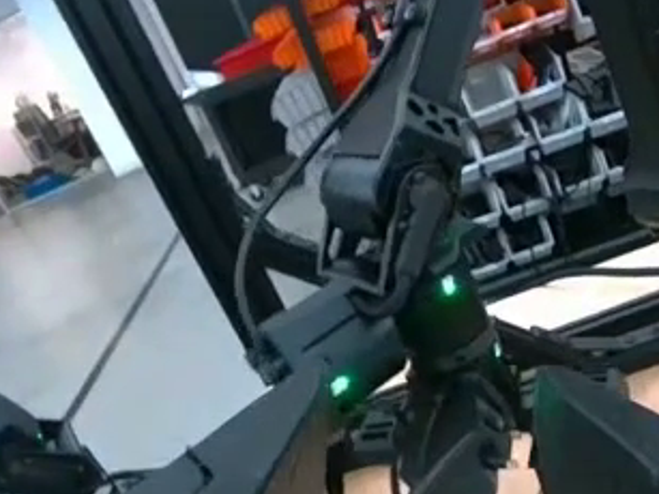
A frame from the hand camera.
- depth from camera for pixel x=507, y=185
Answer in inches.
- 84.1 inches
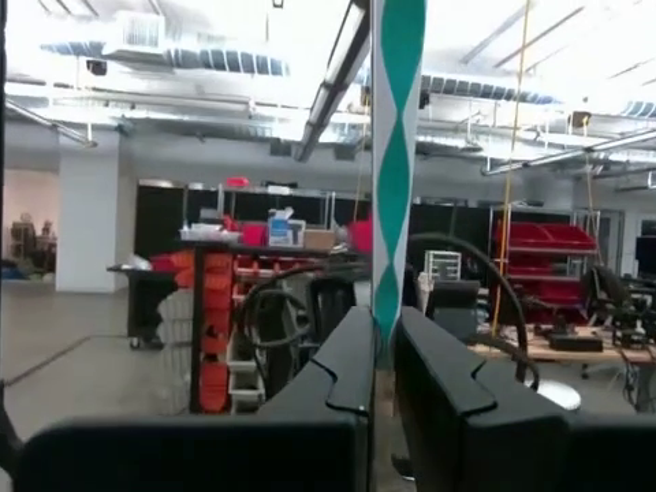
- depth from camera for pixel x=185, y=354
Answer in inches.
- 103.5 inches
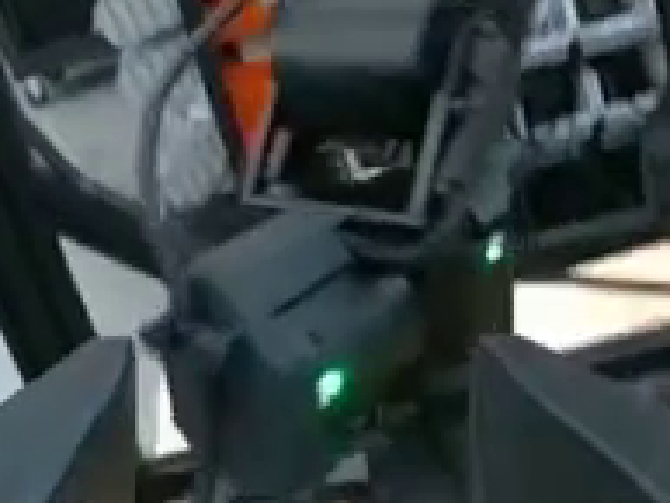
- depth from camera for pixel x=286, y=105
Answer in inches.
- 14.6 inches
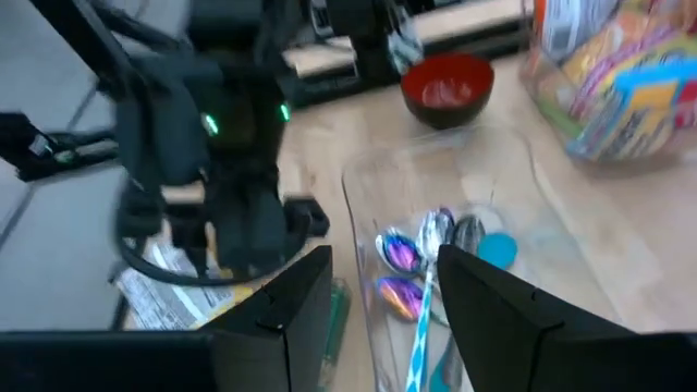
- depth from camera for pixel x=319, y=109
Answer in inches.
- 22.1 inches
